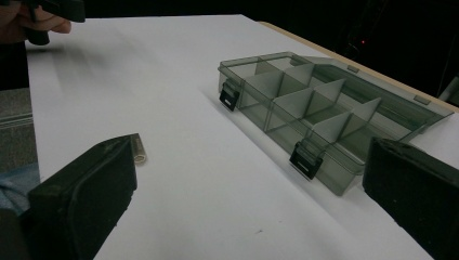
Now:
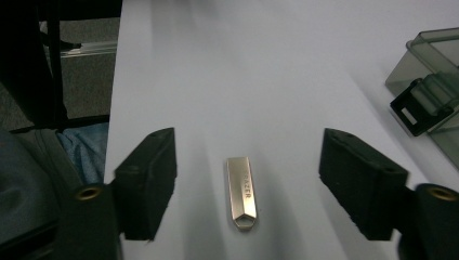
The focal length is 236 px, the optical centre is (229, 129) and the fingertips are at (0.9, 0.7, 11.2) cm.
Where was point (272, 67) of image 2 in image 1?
[150, 91]
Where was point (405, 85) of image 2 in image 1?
[224, 88]
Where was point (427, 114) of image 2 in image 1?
[231, 97]
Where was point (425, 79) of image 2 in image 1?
[226, 82]
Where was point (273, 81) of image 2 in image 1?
[152, 98]
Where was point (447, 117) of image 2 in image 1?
[239, 97]
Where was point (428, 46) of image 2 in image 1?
[224, 67]
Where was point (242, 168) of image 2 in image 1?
[136, 138]
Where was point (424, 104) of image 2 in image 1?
[229, 93]
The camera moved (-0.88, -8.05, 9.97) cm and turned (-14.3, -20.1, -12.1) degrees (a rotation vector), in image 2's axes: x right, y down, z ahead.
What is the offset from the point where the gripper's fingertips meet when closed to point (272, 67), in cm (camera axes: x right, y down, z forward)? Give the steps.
In image 1: (150, 91)
Lens distortion: small
Without the rotation = (150, 91) rotated by (14.3, 20.1, 12.1) degrees = (249, 22)
Parallax in y = 22 − 67 = -45 px
Pixels from centre = 22 − 129 = -107 px
Depth = (focal length × move down − pixels from centre × move ahead) ÷ parallax = (236 × (-8.05) − (-107) × 9.97) ÷ (-45) = (-1899.8 − (-1066.79)) ÷ (-45) = -833.01 ÷ (-45) = 18.5 cm
Right of the camera = (x − centre x) × depth ÷ focal length = (272 − 229) × 18.5 ÷ 236 = 3.4 cm
Down from the camera = (y − centre y) × depth ÷ focal length = (67 − 129) × 18.5 ÷ 236 = -4.9 cm
Offset = (right, down, depth) − fingertips = (3.4, -4.9, 18.5) − (0.9, 0.7, 11.2) = (2.5, -5.6, 7.3) cm
Is that point where the fingertips would close? no
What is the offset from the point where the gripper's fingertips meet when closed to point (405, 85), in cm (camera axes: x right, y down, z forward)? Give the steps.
In image 1: (224, 88)
Lens distortion: small
Without the rotation = (224, 88) rotated by (14.3, 20.1, 12.1) degrees = (330, 27)
Parallax in x = 330 − 405 = -75 px
Pixels from centre = 330 − 229 = 101 px
Depth = (focal length × move right − pixels from centre × move ahead) ÷ parallax = (236 × (-0.88) − 101 × 9.97) ÷ (-75) = (-207.68 − 1006.97) ÷ (-75) = -1214.65 ÷ (-75) = 16.2 cm
Right of the camera ≈ 12.2 cm
Down from the camera ≈ -3.1 cm
Offset = (right, down, depth) − fingertips = (12.2, -3.1, 16.2) − (0.9, 0.7, 11.2) = (11.3, -3.8, 5.0) cm
Is that point where the fingertips would close? no
